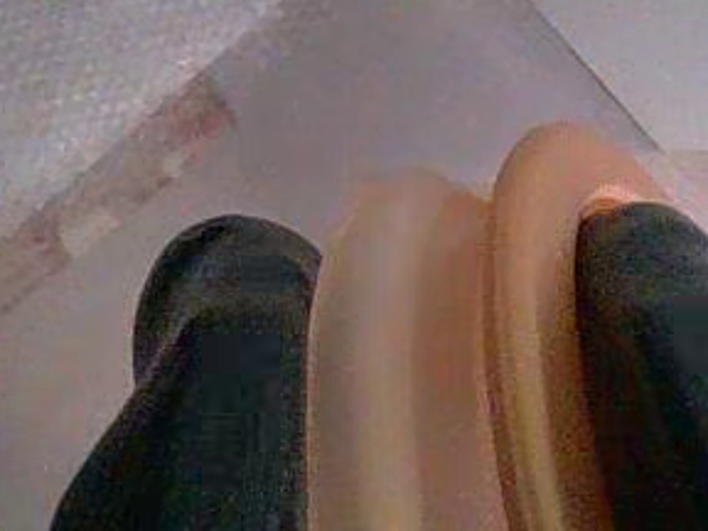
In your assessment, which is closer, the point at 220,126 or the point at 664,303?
the point at 664,303

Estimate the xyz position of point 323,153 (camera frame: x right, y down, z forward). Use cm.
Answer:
(-2.0, -7.1, 63.6)

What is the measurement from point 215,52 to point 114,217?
0.397 feet

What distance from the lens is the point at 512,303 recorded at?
0.255ft

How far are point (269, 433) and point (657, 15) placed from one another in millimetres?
487

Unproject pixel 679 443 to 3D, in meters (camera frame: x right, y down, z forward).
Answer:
(0.020, 0.011, 0.062)

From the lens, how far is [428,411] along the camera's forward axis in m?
0.071

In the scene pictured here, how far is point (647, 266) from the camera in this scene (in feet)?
0.255

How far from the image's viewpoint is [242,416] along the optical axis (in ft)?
0.212

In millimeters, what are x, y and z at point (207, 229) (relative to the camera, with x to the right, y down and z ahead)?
(-14, -3, 95)

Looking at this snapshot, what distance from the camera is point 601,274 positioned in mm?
79

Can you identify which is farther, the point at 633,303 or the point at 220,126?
the point at 220,126

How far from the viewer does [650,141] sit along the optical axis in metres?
0.669

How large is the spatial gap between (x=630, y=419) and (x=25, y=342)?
0.617 m

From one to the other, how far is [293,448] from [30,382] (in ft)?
2.021

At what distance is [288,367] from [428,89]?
586 mm

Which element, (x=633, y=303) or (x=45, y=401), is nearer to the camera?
(x=633, y=303)

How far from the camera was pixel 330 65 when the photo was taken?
629mm

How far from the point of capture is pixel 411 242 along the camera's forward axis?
0.274ft

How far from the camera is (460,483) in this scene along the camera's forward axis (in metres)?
0.068
